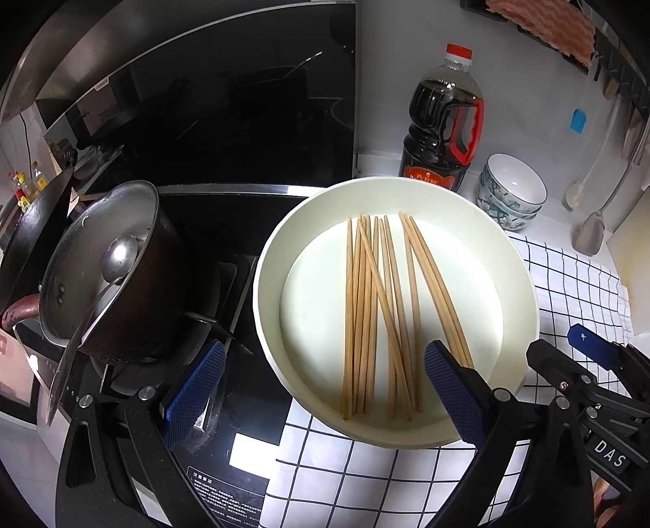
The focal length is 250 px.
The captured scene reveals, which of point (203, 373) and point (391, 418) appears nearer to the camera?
point (203, 373)

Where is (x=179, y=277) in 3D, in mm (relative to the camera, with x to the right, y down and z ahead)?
(-139, 5, 209)

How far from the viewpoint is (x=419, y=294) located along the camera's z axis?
10.33 inches

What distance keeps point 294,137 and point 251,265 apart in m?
0.187

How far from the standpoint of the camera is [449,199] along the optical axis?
275mm

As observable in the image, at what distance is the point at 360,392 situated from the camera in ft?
0.684

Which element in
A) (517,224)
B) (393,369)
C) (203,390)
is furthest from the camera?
(517,224)

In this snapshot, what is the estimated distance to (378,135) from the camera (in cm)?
36.5

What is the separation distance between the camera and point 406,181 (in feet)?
0.926

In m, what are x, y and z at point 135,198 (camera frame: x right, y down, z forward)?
(-0.215, -0.082, 0.212)

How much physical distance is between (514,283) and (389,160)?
282mm

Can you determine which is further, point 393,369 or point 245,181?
point 245,181

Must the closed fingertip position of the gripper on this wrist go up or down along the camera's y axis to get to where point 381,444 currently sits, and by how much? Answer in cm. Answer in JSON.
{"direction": "down", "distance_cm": 8.3}

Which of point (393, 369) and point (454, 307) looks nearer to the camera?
point (393, 369)

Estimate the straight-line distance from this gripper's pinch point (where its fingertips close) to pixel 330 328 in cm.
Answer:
11.7

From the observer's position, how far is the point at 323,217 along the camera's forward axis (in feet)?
0.958

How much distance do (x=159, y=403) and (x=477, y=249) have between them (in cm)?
34.1

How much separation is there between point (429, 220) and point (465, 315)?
13.5cm

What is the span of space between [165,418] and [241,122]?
1.194 feet

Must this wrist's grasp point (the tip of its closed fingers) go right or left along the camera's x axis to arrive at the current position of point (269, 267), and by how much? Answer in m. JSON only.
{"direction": "left", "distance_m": 0.053}

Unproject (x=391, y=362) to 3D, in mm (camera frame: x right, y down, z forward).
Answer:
(64, 87, 224)

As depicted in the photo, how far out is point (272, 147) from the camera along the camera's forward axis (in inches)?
13.04

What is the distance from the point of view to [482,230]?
0.262 meters

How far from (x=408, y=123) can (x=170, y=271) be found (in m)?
0.387

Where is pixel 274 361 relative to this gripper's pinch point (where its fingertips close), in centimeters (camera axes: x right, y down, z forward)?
(-3.7, 3.1, 4.3)

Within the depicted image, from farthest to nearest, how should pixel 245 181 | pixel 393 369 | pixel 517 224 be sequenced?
pixel 245 181
pixel 517 224
pixel 393 369

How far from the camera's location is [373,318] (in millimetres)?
246
